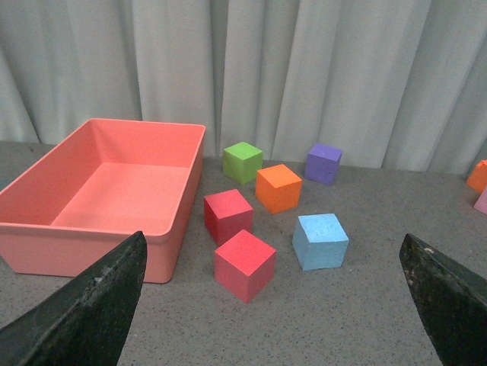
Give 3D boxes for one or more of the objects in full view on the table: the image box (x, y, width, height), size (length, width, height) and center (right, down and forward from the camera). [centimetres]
pink cube: [215, 230, 61, 73], [6.1, 6.0, 5.9], [0.2, 11.7, 41.0] cm
light blue cube: [292, 214, 57, 57], [6.3, 5.7, 5.9], [11.2, 9.2, 46.0] cm

